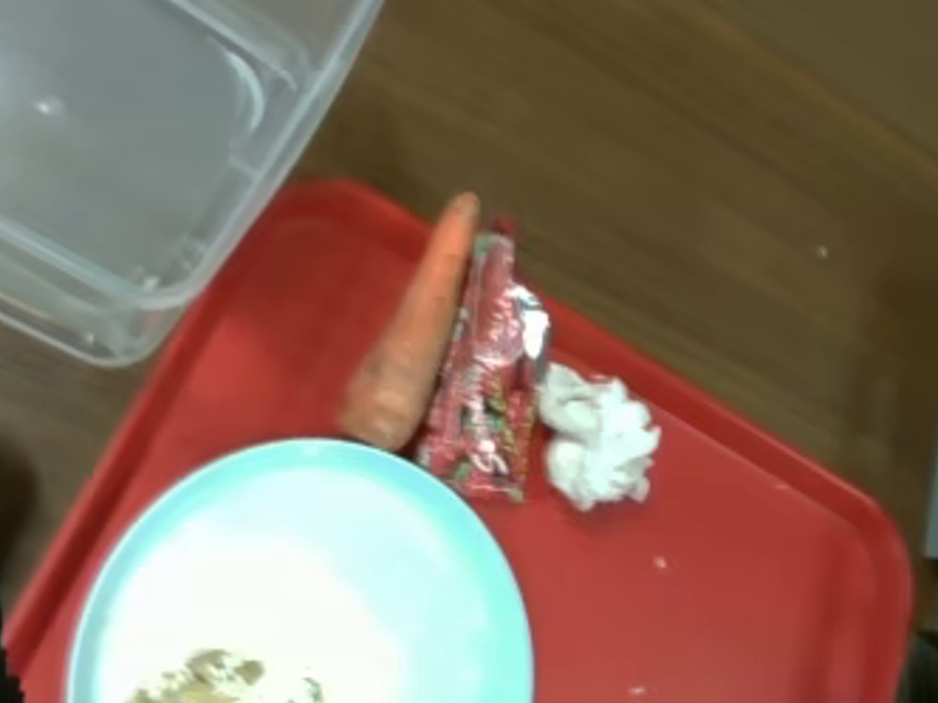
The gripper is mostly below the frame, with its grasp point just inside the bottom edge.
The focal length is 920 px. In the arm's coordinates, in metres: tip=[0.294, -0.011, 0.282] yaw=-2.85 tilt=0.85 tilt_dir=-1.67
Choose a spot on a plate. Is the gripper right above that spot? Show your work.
Plate: pixel (315, 551)
Where the gripper would land: (144, 657)
Offset right in the picture ≈ 0.064 m
Offset up in the picture ≈ 0.043 m
Picture right, in the arm's axes = (cos(yaw), sin(yaw)) = (cos(-2.85), sin(-2.85)) = (-0.958, -0.287)
Picture up, in the arm's axes = (-sin(yaw), cos(yaw)) = (0.287, -0.958)
Move = offset right × picture right + offset up × picture up = 0.064 × (-0.958, -0.287) + 0.043 × (0.287, -0.958) = (-0.049, -0.060) m
Goal = tip + move = (0.294, -0.011) + (-0.049, -0.060) = (0.245, -0.071) m
Length of the move = √((-0.049)² + (-0.060)²) = 0.077 m
Lined up (within 0.02 m)? 0.077 ≥ 0.02, so no
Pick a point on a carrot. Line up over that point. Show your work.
Carrot: pixel (394, 379)
Where the gripper would land: (144, 657)
Offset right in the picture ≈ 0.086 m
Offset up in the picture ≈ 0.113 m
Picture right, in the arm's axes = (cos(yaw), sin(yaw)) = (cos(-2.85), sin(-2.85)) = (-0.958, -0.287)
Picture up, in the arm's axes = (-sin(yaw), cos(yaw)) = (0.287, -0.958)
Move = offset right × picture right + offset up × picture up = 0.086 × (-0.958, -0.287) + 0.113 × (0.287, -0.958) = (-0.050, -0.133) m
Goal = tip + move = (0.294, -0.011) + (-0.050, -0.133) = (0.244, -0.144) m
Length of the move = √((-0.050)² + (-0.133)²) = 0.142 m
Lined up before the move (within 0.02 m)? 0.142 ≥ 0.02, so no
